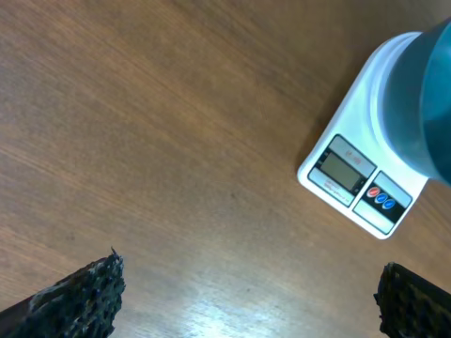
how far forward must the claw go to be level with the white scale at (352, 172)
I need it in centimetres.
22.1
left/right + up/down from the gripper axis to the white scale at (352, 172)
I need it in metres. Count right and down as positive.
(0.104, 0.074)
